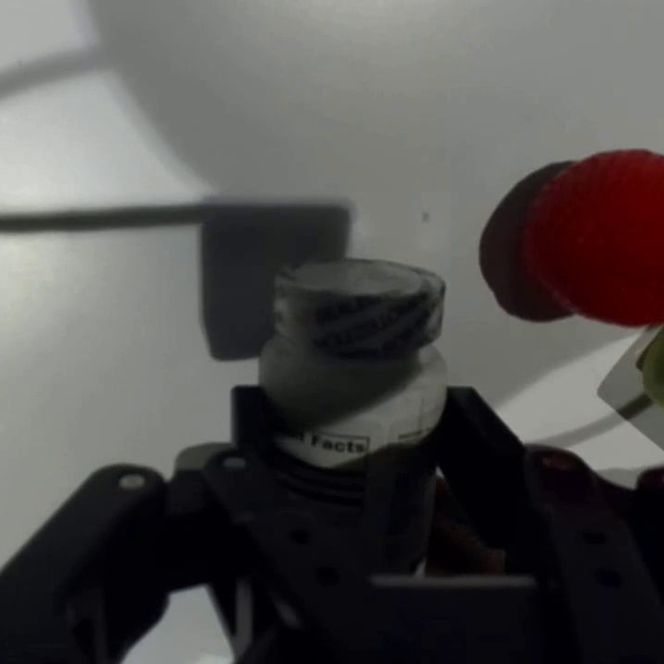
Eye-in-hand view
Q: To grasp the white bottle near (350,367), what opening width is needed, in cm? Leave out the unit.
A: 4.1
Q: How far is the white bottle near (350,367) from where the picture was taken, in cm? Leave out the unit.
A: 14.4
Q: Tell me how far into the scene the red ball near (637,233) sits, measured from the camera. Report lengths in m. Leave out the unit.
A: 0.149
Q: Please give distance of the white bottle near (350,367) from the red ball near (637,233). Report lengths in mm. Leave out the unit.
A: 71
